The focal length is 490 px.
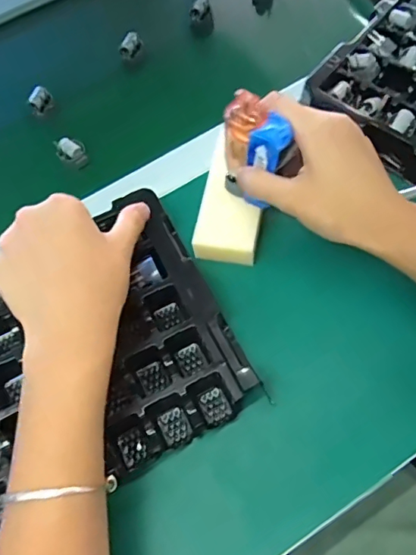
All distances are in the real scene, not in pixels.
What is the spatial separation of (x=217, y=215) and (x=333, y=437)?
7.77 inches

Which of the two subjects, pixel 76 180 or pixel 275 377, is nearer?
pixel 275 377

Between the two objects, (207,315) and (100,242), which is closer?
(100,242)

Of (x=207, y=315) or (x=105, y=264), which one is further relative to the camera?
(x=207, y=315)

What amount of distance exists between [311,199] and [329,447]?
18.5 cm

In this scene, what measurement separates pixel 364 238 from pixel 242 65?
2.420 ft

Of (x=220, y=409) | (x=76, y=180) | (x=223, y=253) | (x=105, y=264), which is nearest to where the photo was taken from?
(x=105, y=264)

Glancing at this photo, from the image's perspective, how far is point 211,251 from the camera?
403 mm

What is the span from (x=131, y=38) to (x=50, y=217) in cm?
30.2

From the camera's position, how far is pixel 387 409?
0.365m

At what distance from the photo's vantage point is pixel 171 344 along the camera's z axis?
38.2 centimetres

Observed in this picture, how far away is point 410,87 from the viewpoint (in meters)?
0.460

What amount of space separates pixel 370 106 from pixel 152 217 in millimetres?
223

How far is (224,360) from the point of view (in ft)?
1.146

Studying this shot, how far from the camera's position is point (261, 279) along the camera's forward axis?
1.349ft

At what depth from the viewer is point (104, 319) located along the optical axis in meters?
0.313

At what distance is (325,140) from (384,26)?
232mm

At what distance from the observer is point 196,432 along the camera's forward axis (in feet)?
1.178

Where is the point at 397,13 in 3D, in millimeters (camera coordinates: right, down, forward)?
(186, -259, 485)

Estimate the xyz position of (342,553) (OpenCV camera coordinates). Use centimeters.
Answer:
(12.3, 25.3, 43.8)

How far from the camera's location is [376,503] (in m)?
0.445

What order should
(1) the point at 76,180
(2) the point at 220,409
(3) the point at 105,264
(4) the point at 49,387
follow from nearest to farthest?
1. (4) the point at 49,387
2. (3) the point at 105,264
3. (2) the point at 220,409
4. (1) the point at 76,180

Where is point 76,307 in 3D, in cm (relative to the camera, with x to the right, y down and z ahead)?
(-8.2, 1.9, 31.0)
